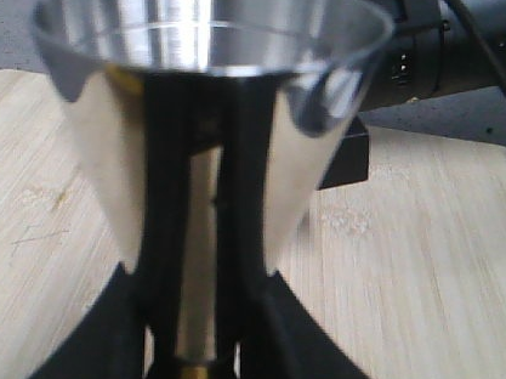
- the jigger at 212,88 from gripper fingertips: 6.8 centimetres
